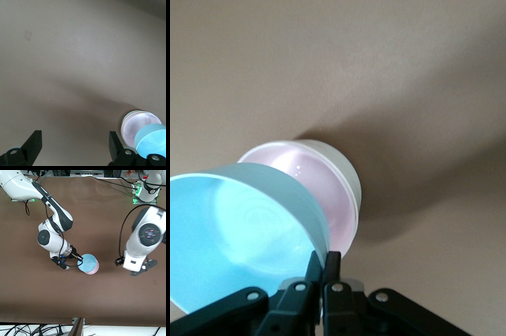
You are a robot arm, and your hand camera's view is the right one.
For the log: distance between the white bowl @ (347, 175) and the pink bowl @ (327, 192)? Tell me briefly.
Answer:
Approximately 0.032 metres.
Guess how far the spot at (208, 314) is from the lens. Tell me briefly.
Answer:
Around 0.100 metres.
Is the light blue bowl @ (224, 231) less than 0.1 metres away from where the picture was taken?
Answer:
No
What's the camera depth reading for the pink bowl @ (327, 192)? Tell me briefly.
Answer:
Roughly 0.254 metres from the viewpoint.
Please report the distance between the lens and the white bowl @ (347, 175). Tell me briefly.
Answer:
It's about 0.235 metres away.
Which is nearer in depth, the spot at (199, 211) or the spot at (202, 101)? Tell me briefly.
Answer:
The spot at (199, 211) is the nearer one.
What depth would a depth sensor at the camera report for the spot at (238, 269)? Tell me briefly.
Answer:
Roughly 0.198 metres from the viewpoint.
